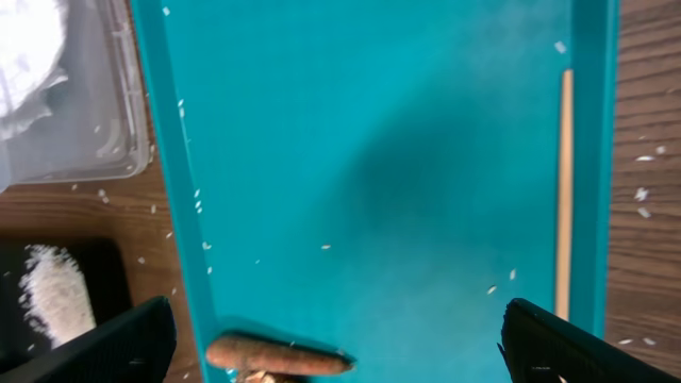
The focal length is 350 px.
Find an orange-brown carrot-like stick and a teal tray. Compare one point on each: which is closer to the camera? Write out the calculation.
Orange-brown carrot-like stick: at (242, 352), depth ≈ 28.2 cm
Teal tray: at (358, 136), depth ≈ 23.6 cm
Comparison: 23.6 < 28.2
Closer to the camera: teal tray
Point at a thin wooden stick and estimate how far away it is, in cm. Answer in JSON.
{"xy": [566, 166], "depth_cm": 19.8}
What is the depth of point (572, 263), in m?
0.208
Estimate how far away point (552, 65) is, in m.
0.192
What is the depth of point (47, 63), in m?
0.283
